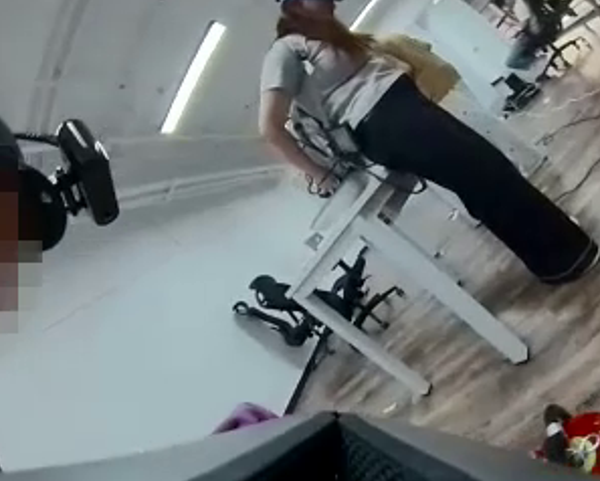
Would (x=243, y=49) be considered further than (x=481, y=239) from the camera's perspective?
Yes

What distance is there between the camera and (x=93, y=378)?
194.7cm

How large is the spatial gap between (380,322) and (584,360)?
5.348 feet

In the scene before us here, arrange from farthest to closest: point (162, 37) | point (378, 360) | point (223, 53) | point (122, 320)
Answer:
point (223, 53)
point (162, 37)
point (122, 320)
point (378, 360)

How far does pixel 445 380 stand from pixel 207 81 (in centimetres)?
440.5

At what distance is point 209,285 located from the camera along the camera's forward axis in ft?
10.953

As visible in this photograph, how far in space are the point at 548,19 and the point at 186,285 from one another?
4747mm

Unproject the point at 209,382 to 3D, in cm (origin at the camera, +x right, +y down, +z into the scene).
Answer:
(-80.0, 120.0, 244.0)

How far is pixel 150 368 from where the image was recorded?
226.6 cm

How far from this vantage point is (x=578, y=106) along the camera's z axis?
5.026 ft

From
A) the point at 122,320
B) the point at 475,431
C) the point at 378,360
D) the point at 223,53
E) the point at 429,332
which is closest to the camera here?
the point at 475,431

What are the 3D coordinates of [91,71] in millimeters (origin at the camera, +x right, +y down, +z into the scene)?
(-1993, -1598, 2496)

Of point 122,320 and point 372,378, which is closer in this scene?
point 372,378

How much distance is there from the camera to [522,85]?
3.084m

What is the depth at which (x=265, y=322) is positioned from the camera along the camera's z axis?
335.1 centimetres

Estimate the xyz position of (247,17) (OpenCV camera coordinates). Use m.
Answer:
(-0.759, -2.952, 3.626)

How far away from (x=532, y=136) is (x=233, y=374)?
3.306m

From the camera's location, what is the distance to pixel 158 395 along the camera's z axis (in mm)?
2136

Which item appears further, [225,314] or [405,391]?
[225,314]

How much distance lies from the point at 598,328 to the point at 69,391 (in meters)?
2.840

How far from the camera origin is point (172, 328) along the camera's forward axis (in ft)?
8.801

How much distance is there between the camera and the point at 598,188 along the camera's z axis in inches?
36.29

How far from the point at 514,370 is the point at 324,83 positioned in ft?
3.655
